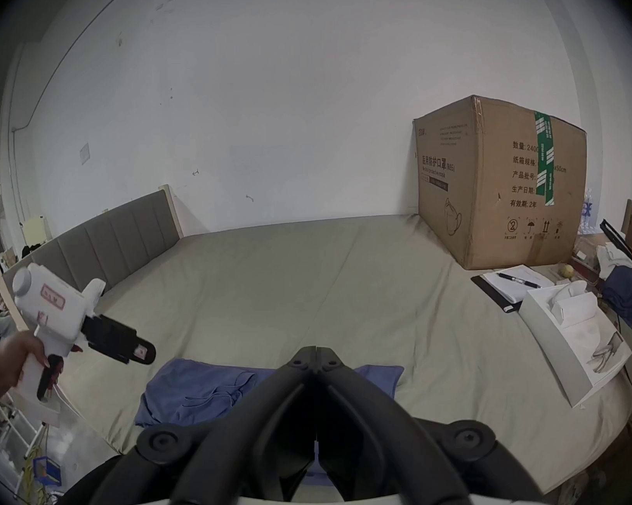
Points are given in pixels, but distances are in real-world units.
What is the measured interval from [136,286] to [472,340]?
115.9cm

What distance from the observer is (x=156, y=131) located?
1075mm

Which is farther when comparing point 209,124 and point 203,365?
point 209,124

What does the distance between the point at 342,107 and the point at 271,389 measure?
117.0 cm

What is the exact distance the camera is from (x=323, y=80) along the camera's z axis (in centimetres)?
88.7

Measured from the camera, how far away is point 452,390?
26.5 centimetres

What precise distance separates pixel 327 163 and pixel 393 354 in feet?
3.166

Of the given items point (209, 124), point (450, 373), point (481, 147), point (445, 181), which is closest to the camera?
point (450, 373)

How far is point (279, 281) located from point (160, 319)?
15.19 inches

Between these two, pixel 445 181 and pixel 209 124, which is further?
pixel 209 124

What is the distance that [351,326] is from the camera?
1.453ft

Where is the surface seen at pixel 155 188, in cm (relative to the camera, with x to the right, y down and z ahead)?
(-113.6, -46.3, 125.4)

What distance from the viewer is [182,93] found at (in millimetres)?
956

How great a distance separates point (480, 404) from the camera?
22.5cm

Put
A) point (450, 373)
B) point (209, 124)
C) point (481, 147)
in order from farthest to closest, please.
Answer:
1. point (209, 124)
2. point (481, 147)
3. point (450, 373)

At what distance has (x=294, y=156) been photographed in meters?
1.082

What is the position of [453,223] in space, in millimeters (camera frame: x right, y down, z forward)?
(462, -100, 650)

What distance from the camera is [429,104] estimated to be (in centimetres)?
85.6

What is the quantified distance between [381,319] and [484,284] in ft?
1.043

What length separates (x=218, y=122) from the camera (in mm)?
1033

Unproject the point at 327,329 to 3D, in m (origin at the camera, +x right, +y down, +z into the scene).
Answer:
(0.025, 0.162, 0.444)

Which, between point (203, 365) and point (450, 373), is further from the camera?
point (203, 365)

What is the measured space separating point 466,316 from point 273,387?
490mm
